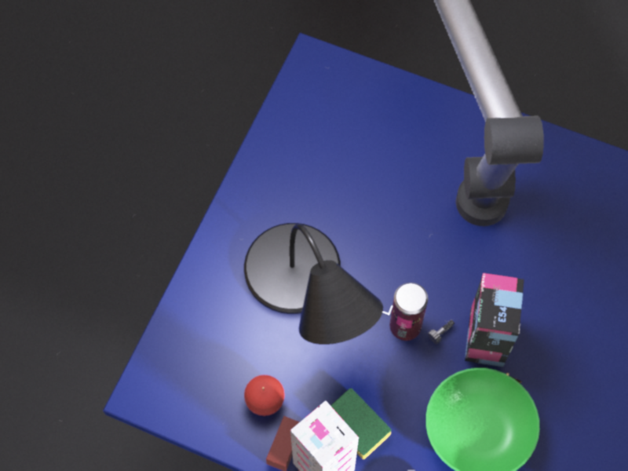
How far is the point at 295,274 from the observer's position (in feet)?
6.255

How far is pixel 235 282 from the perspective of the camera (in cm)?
192.0

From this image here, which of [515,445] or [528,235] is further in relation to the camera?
[528,235]

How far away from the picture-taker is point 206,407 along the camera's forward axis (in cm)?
183.1

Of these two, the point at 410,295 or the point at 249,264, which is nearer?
the point at 410,295

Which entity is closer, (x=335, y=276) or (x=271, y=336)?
(x=335, y=276)

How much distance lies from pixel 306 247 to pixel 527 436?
1.569 ft

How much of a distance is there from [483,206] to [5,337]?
118.0 centimetres

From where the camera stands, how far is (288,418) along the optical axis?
1.786 metres

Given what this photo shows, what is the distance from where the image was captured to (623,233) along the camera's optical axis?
195.4cm

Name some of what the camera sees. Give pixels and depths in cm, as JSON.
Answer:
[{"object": "can", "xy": [408, 311], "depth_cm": 175.6}, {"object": "box", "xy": [282, 445], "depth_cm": 176.8}]

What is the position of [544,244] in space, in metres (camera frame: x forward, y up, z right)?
(1.947, -0.015, 0.395)

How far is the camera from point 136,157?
8.914 feet

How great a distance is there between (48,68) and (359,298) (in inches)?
57.82

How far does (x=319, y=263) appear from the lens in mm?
1648

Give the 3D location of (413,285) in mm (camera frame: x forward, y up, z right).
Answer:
(1773, -78, 155)

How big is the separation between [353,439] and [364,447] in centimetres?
18.3

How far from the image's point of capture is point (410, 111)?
2056 millimetres
